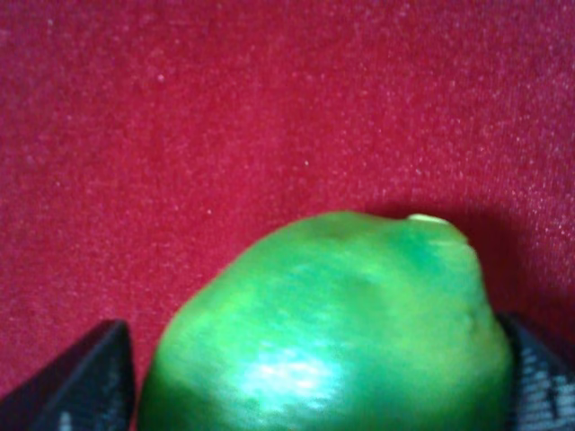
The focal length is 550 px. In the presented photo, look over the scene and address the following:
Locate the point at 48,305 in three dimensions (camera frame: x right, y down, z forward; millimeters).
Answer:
(-68, 25, 155)

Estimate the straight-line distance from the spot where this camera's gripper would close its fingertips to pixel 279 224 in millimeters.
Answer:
38

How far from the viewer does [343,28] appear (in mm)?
137

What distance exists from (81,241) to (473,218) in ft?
0.35

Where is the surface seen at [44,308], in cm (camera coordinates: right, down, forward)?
(-6.9, 2.6, 15.5)

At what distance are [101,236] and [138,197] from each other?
0.050 feet

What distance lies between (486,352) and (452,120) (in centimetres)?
6.5

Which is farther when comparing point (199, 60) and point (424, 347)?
point (199, 60)

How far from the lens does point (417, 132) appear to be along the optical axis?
140 millimetres

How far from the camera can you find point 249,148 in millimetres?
143

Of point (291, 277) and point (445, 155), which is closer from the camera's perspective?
point (291, 277)

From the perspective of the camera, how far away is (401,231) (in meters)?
0.10

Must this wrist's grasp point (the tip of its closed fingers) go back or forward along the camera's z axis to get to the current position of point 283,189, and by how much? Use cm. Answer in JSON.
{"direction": "forward", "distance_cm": 2.4}

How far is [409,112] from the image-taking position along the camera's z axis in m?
0.14

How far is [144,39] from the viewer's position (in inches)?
5.53

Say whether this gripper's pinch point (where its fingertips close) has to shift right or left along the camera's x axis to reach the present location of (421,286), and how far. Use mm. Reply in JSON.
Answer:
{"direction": "right", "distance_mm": 20}

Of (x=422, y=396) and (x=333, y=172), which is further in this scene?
(x=333, y=172)

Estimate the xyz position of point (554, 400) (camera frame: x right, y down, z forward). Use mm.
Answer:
(48, 34, 101)

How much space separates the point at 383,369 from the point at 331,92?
7.8 cm

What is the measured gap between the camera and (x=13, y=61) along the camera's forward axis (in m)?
0.14

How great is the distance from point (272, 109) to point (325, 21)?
0.03 meters

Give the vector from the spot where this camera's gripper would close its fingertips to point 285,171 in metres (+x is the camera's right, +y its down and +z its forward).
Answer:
(-0.004, -0.042, 0.023)

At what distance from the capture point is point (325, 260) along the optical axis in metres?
0.09

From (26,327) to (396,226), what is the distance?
0.11 m

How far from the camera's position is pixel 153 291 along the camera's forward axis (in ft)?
0.50
